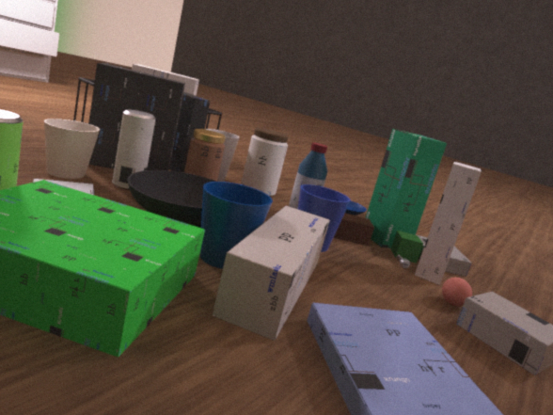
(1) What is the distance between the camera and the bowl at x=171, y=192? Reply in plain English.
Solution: Somewhere near 0.706 meters.
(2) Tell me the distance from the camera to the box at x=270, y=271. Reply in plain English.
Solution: Estimated at 0.389 meters.
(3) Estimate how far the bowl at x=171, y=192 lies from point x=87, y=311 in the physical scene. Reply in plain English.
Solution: 0.395 meters
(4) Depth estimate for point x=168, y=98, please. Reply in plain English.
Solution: Approximately 0.776 meters.
